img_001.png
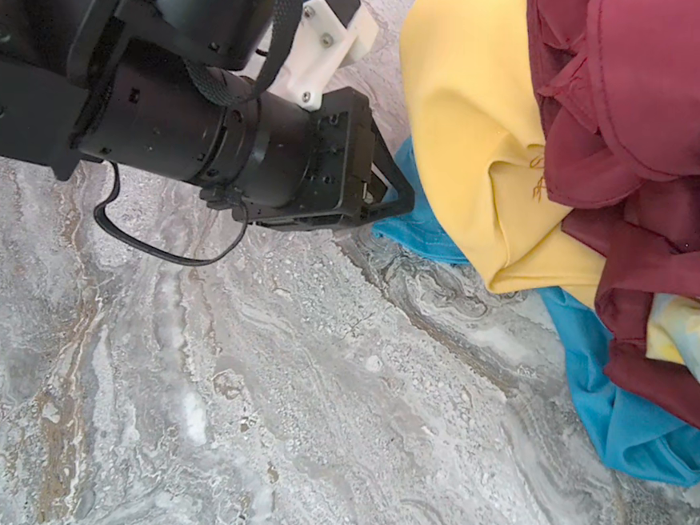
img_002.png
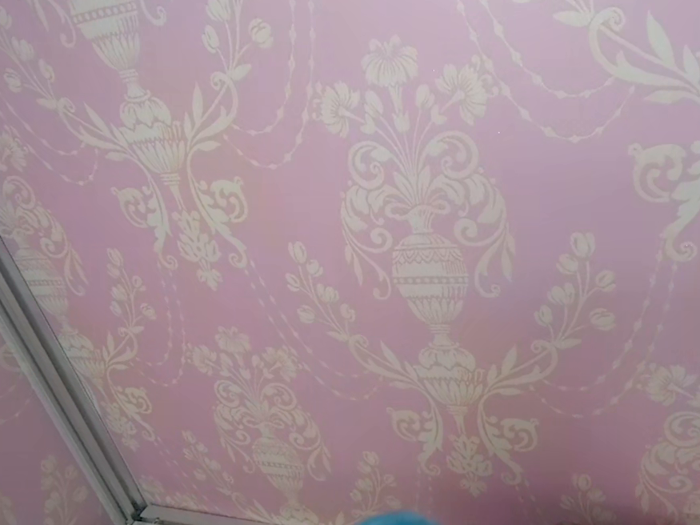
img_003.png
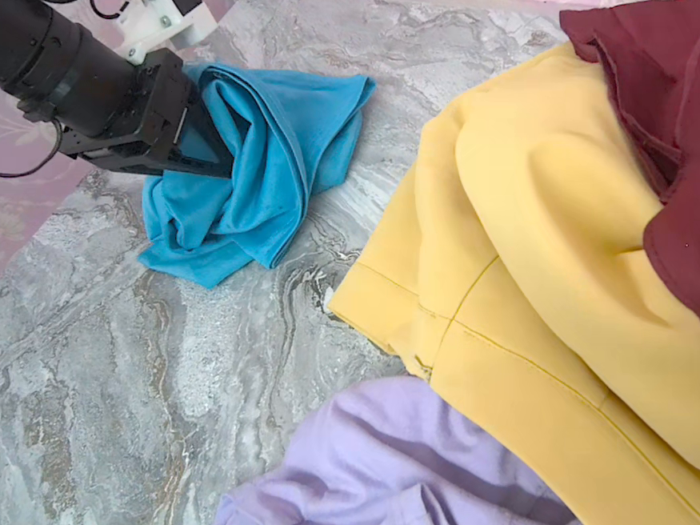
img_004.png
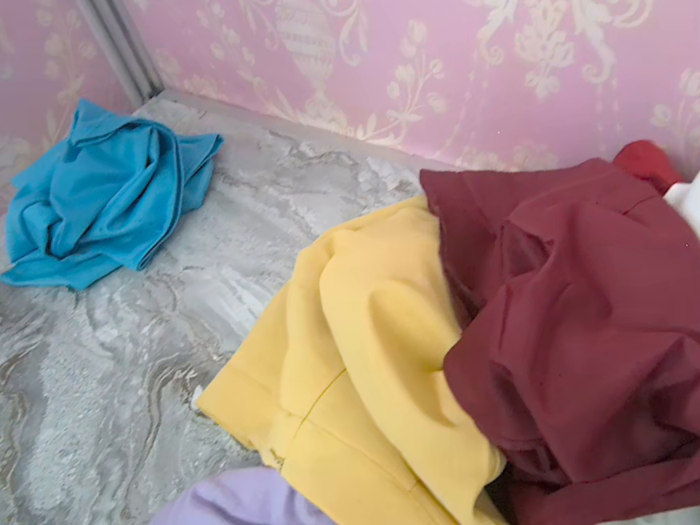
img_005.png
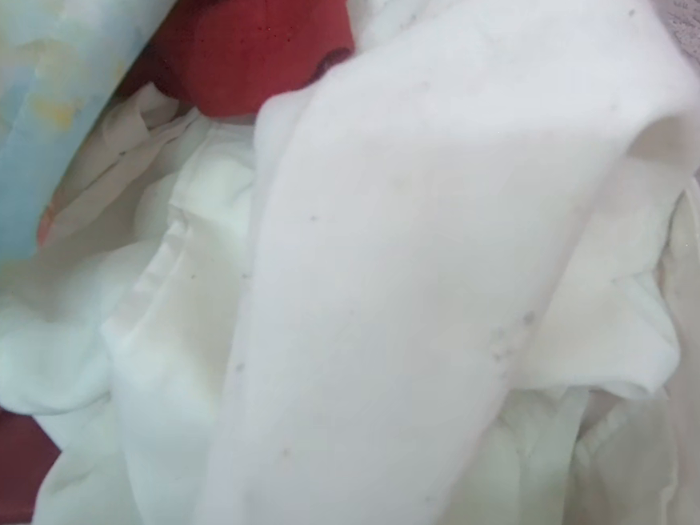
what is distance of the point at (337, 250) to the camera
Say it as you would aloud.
Nine centimetres

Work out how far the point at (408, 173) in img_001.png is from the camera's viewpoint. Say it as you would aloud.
Forty centimetres

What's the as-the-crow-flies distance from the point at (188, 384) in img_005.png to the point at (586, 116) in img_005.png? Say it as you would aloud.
Nine centimetres

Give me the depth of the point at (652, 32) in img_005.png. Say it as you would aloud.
Nine centimetres

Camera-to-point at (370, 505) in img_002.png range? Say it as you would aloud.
Seventy-four centimetres

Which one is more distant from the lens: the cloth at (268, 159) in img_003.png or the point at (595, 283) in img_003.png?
The cloth at (268, 159) in img_003.png

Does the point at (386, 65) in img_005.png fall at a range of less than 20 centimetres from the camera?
Yep

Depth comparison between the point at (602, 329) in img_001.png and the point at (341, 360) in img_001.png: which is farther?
The point at (341, 360) in img_001.png

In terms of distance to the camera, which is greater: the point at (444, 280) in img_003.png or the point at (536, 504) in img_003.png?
The point at (444, 280) in img_003.png

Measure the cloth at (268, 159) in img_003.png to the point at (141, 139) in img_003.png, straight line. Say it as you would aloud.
Ten centimetres

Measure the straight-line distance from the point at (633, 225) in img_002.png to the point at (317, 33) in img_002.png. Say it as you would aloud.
Thirty-one centimetres

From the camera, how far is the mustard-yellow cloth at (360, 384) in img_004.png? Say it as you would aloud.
Thirty-three centimetres

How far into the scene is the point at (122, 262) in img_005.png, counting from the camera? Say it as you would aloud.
Fifteen centimetres

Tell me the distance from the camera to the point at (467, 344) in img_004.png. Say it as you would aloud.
Twenty-eight centimetres

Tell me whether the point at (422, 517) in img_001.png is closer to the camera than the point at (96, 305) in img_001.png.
Yep

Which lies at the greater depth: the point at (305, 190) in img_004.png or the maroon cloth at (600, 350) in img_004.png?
The point at (305, 190) in img_004.png

